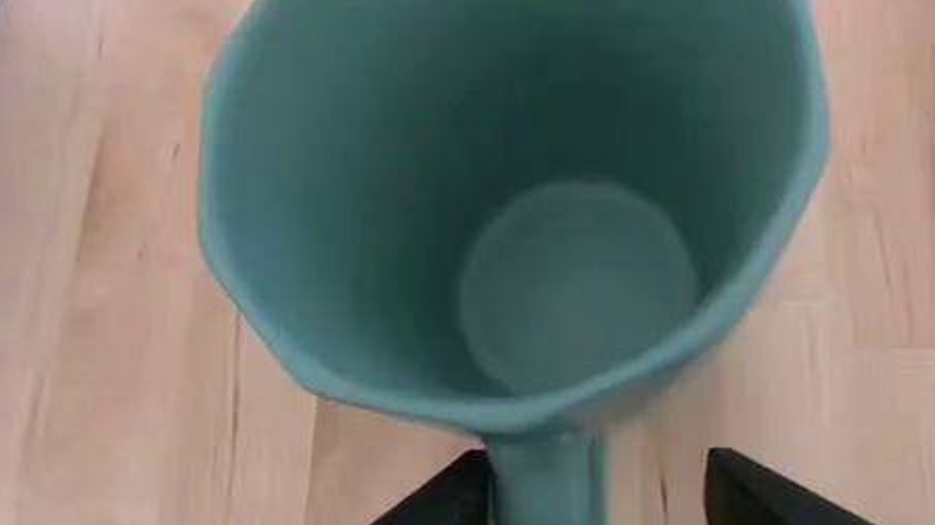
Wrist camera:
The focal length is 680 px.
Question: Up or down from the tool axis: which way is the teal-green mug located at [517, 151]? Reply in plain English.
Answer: To aim directly at the teal-green mug located at [517, 151], the end effector must shift, in its own frame, up.

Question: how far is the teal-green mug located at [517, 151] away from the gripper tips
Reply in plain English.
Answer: Distance from the claw tips to the teal-green mug located at [517, 151] is estimated at 9.0 centimeters.

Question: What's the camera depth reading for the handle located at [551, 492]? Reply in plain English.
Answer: In this image, the depth of the handle located at [551, 492] is roughly 9.5 centimeters.

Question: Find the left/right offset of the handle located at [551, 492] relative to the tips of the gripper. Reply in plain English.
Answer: Lining my fingers up with the handle located at [551, 492] takes a sideways move of 1.0 centimeters to the left.

